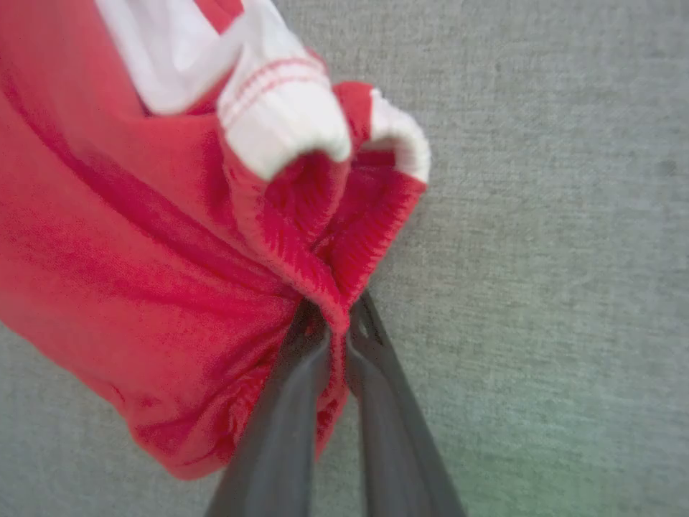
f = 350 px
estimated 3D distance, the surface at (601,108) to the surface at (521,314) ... 5.3 cm
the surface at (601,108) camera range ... 8.7 cm
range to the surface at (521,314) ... 8.7 cm
